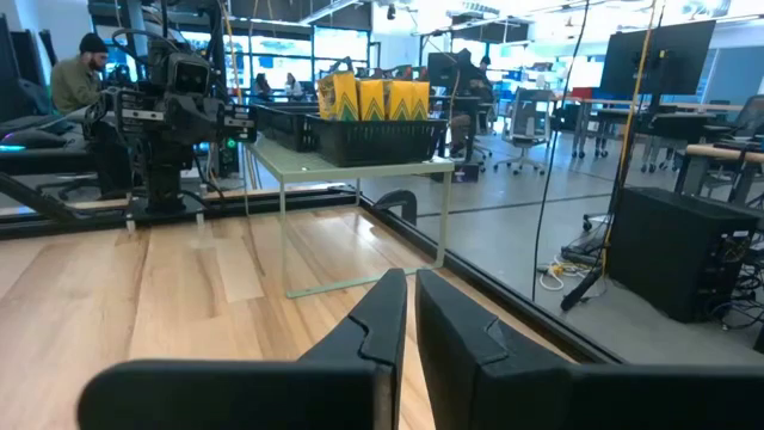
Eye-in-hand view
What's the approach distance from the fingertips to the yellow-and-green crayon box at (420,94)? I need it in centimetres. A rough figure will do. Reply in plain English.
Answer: Only counting the approach direction, the yellow-and-green crayon box at (420,94) is forward of the fingertip plane by 40 centimetres.
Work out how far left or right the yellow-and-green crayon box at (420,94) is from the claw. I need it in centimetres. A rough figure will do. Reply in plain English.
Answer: The lateral move that lines the hand up with the yellow-and-green crayon box at (420,94) is 4 centimetres right.
